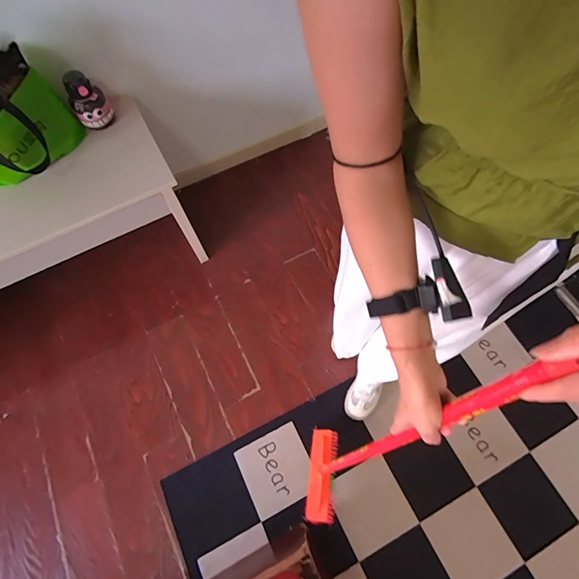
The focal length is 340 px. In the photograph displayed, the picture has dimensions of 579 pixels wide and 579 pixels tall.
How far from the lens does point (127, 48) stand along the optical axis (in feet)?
3.30

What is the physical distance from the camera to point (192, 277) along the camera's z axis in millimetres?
1406

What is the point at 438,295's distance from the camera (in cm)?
35.6

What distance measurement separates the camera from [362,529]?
1056 millimetres

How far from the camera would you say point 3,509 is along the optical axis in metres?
1.09

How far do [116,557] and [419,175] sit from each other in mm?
1365

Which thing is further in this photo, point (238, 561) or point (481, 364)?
point (481, 364)

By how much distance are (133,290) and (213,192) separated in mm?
567

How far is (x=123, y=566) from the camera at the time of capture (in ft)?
3.44

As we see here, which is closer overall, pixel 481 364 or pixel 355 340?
pixel 355 340

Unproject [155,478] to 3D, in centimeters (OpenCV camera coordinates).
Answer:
(-44.0, 62.2, 111.2)

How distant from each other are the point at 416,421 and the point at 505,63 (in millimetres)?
351

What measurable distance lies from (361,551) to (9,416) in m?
1.30

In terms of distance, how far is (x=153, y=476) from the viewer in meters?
1.11

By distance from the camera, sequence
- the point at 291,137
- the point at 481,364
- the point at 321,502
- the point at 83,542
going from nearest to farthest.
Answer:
the point at 321,502 → the point at 83,542 → the point at 481,364 → the point at 291,137

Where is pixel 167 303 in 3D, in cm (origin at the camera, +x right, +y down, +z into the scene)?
(-50.5, 5.9, 140.0)

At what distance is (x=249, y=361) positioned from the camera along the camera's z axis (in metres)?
1.26

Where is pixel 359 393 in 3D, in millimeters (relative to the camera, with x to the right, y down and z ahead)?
(234, 348, 1133)

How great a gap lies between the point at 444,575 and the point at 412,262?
1141 millimetres

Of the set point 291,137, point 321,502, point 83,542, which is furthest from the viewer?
point 291,137

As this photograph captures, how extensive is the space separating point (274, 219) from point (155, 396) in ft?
2.78

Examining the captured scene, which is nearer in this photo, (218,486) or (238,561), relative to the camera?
(238,561)

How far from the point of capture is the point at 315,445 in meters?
1.06
